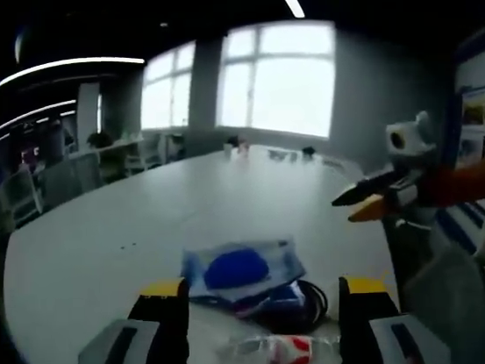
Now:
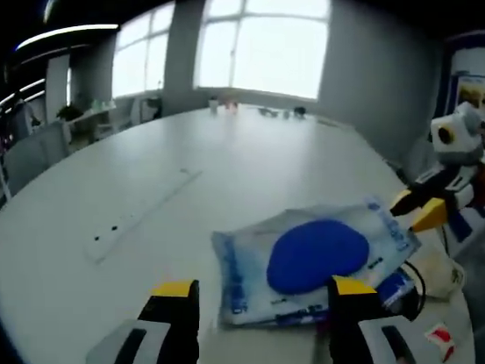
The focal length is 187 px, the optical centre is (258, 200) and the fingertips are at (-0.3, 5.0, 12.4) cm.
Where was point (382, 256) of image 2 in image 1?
[272, 276]
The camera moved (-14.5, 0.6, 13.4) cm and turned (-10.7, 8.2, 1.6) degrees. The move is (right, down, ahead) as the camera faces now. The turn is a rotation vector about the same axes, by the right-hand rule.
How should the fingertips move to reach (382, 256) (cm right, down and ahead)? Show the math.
Match in image 1: (272, 276)
Lens distortion: too large to triangulate
Depth by eye ≈ 15.7 cm
Right of the camera ≈ 13.0 cm
Down from the camera ≈ 5.9 cm
Offset = (right, down, depth) - fingertips = (13.0, 5.9, 15.7) - (-0.3, 5.0, 12.4) = (13.3, 0.9, 3.3) cm
Between the fingers? no
